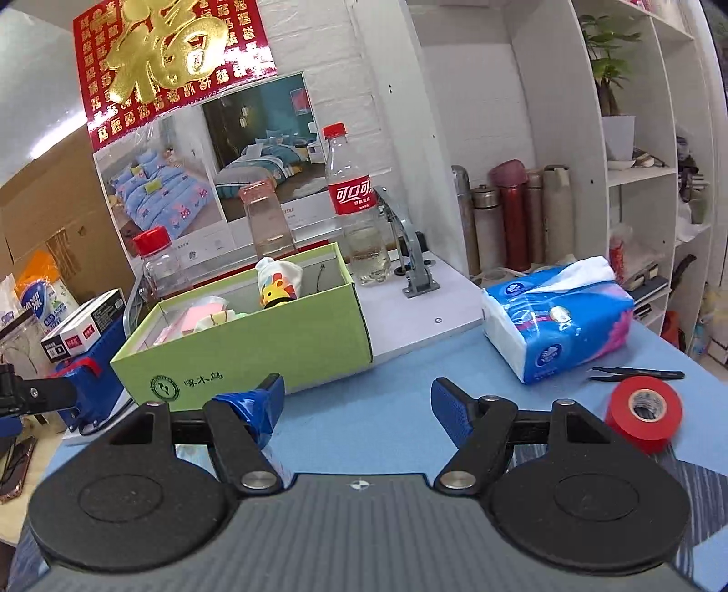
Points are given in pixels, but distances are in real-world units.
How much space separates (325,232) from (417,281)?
179mm

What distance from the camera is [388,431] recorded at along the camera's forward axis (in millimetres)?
275

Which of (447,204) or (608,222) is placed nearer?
(447,204)

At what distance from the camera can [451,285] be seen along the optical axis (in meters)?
0.449

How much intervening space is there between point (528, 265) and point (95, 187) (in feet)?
2.915

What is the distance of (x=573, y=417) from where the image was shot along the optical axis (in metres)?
0.074

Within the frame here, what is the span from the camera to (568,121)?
1.600 feet

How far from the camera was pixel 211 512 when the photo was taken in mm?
44

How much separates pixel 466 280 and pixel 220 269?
378 mm

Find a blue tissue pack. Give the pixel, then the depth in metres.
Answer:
(560,313), 0.257 metres

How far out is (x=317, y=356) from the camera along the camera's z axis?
0.323 meters

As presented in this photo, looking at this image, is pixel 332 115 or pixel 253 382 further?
pixel 332 115

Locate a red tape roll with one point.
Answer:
(644,412)

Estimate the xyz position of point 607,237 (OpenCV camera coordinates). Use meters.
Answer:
(0.465, -0.114, 0.510)

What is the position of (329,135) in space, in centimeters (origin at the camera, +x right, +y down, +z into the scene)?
(-4.3, -22.4, 42.7)

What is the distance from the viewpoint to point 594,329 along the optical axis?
244 mm

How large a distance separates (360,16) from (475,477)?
2.101 feet

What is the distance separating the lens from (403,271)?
20.69 inches

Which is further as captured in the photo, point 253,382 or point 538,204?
point 538,204
